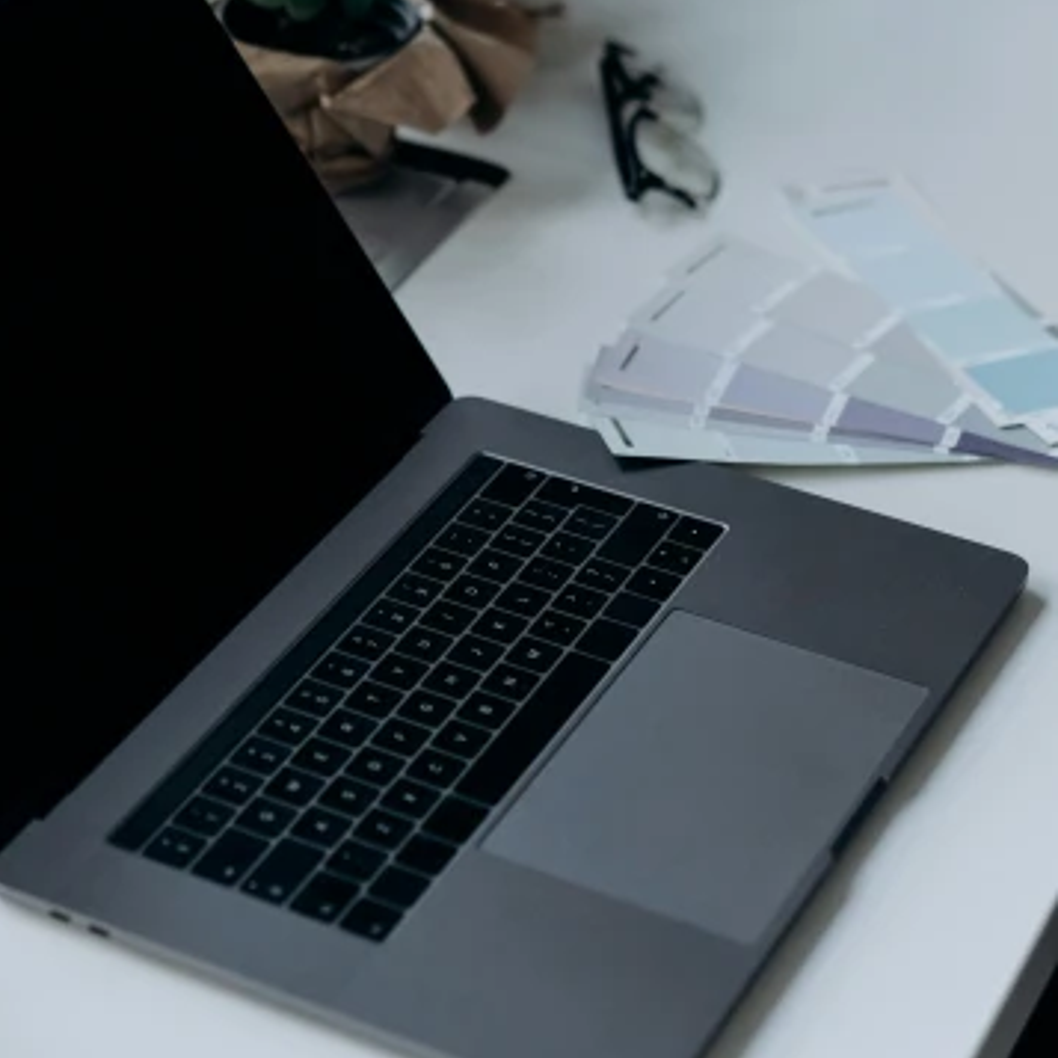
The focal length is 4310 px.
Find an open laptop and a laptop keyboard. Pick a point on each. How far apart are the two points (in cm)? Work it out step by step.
Open laptop: pixel (271, 567), depth ~ 150.7 cm
Laptop keyboard: pixel (422, 694), depth ~ 145.2 cm
Gap across the image ~ 6.4 cm
Depth gap = 150.7 - 145.2 = 5.5 cm
Distance = sqrt(gap across the image**2 + depth gap**2) = sqrt(6.4**2 + 5.5**2) = 8.4 cm
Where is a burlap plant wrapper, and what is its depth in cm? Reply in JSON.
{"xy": [484, 7], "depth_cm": 182.7}
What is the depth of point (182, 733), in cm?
143.6
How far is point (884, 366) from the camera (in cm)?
163.7
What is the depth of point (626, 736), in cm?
143.9
